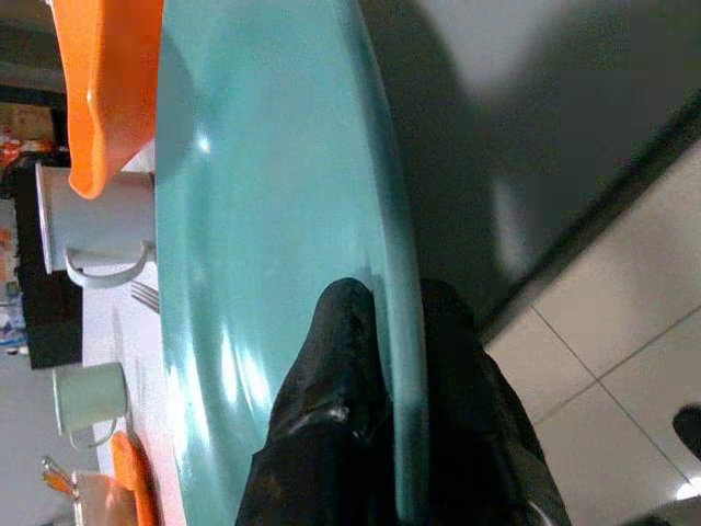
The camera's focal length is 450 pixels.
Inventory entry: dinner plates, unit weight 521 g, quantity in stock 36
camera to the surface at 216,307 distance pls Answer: 8.2 inches
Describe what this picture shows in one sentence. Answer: A black gripper holds the rim of a teal plate near a table with mugs, a fork and orange items, with a tiled floor visible to the side.
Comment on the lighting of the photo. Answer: Indoor light leaves bright glossy reflections on the dish and soft shadows on the grey surface beside it.
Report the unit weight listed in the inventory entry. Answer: 521 g
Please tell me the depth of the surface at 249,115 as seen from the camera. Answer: 5.8 inches
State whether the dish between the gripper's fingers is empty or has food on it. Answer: It is empty.
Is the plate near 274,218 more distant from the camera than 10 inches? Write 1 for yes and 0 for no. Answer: 0
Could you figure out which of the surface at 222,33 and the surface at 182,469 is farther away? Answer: the surface at 182,469
